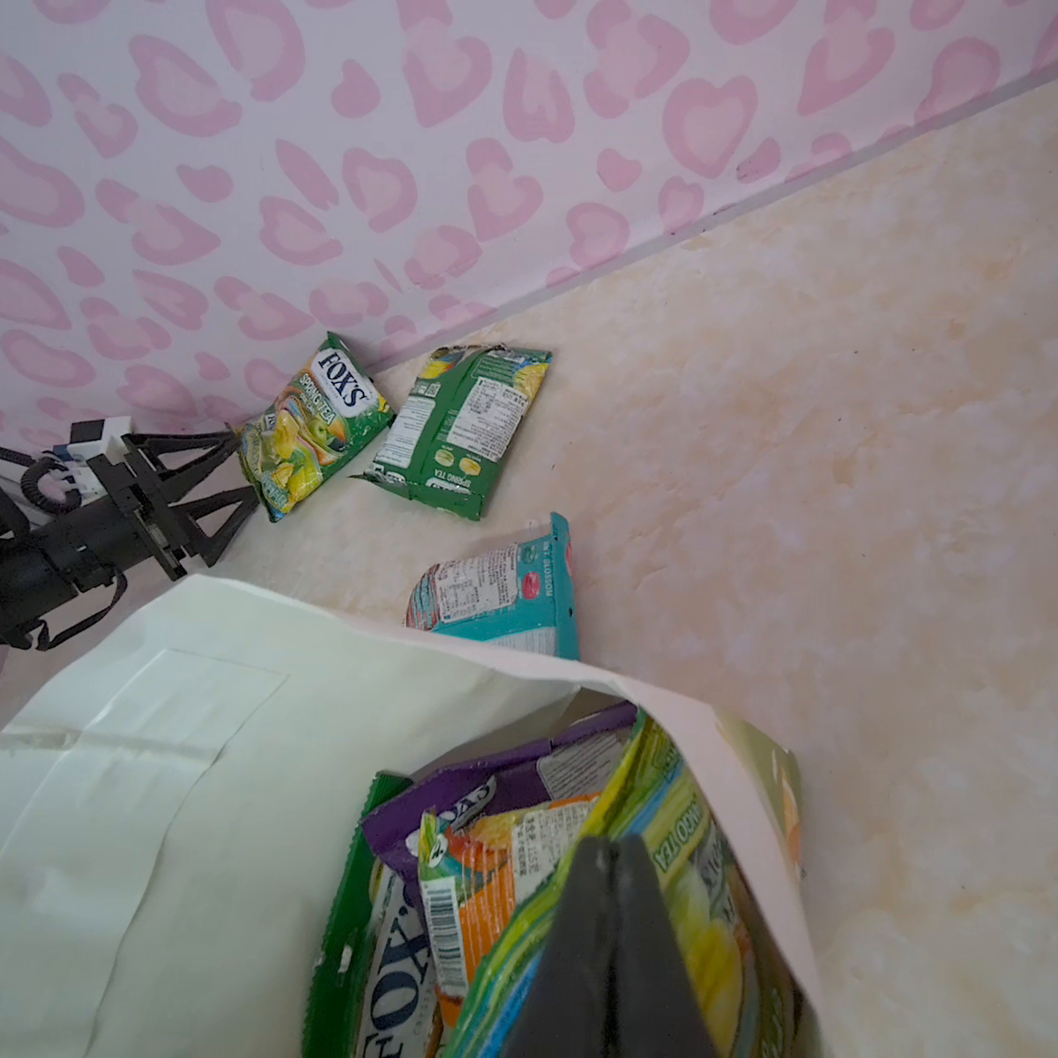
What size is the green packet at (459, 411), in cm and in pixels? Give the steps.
True span ≈ 13.7 cm
Edge pixels: (419, 500), (490, 345)
Span in the image = √((490 - 419)² + (500 - 345)²) = 170 px
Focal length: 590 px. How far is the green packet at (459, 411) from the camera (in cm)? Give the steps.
Depth = focal length · true span / span in the image = 590 · 13.7 / 170 = 47.5 cm
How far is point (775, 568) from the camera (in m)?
0.36
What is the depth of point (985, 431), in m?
0.35
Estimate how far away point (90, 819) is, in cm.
17.1
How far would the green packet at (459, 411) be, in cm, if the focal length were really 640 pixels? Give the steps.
Depth = focal length · true span / span in the image = 640 · 13.7 / 170 = 51.6 cm
